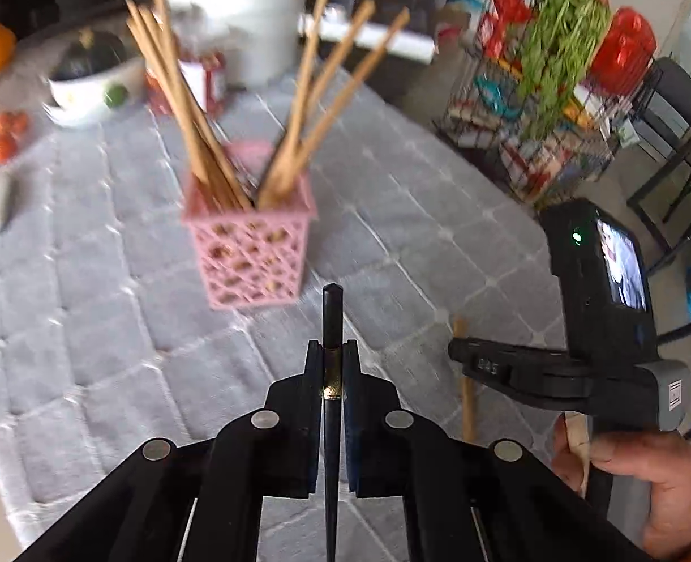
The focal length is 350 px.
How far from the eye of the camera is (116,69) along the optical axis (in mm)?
294

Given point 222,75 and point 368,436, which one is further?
point 222,75

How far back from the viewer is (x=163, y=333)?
23.2cm

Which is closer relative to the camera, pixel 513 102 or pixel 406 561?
pixel 406 561

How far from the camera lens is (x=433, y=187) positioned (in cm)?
38.2

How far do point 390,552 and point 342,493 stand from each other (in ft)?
0.178

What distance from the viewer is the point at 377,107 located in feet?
1.510

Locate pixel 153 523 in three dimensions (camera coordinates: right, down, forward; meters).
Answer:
(-0.036, 0.047, 0.047)

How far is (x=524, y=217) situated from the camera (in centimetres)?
38.5

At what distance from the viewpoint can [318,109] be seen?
0.431m

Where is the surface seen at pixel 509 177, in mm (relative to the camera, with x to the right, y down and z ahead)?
(303, -187, 573)

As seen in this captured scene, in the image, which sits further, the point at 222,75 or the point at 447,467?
the point at 222,75

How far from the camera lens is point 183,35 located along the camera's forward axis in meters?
0.281

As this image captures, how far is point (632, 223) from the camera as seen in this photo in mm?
1146

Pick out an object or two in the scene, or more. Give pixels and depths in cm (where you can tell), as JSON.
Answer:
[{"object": "black chopstick", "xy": [333, 441], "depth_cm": 11.5}, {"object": "dark squash", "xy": [89, 72], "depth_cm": 28.7}, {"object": "grey quilted tablecloth", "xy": [109, 293], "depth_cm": 23.7}, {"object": "white pot", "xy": [239, 16], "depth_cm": 32.4}, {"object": "pink openwork basket", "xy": [253, 242], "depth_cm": 20.2}, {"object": "wire rack", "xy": [493, 73]}]

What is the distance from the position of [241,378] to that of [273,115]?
332mm

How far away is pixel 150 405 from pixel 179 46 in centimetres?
35.6

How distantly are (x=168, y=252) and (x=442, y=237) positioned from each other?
0.851 ft
